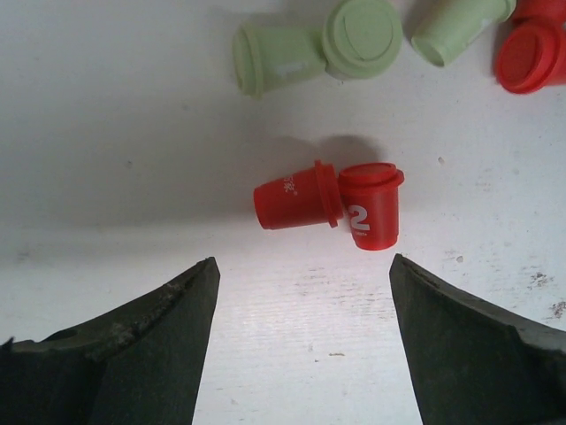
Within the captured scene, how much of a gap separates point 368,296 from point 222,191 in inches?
4.35

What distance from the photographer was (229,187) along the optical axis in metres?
0.201

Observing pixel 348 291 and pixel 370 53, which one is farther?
pixel 348 291

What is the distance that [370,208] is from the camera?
0.578 feet

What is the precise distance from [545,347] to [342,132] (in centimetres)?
15.6

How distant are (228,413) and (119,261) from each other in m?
0.121

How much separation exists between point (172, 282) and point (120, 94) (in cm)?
12.8

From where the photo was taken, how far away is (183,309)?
10.4cm

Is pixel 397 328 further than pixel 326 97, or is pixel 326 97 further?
pixel 397 328

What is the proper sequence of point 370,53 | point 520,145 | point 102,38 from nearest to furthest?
point 370,53, point 102,38, point 520,145

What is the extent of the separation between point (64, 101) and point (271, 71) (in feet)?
0.388

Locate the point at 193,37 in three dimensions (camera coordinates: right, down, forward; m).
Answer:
(-0.049, -0.096, 0.187)

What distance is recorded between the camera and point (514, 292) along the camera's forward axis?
0.724 ft

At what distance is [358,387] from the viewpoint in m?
0.227

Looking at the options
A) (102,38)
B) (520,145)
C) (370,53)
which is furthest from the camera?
(520,145)

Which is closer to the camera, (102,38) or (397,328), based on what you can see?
(102,38)

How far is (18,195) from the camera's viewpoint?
19.7 centimetres

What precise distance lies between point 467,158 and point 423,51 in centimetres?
6.7

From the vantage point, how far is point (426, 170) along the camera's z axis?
0.205 meters

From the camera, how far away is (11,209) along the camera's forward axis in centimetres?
19.8

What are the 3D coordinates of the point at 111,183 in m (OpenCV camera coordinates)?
(-0.099, -0.017, 0.198)

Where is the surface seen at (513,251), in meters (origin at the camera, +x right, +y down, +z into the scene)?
(0.145, 0.024, 0.216)

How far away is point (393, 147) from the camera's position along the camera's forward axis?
20.2cm
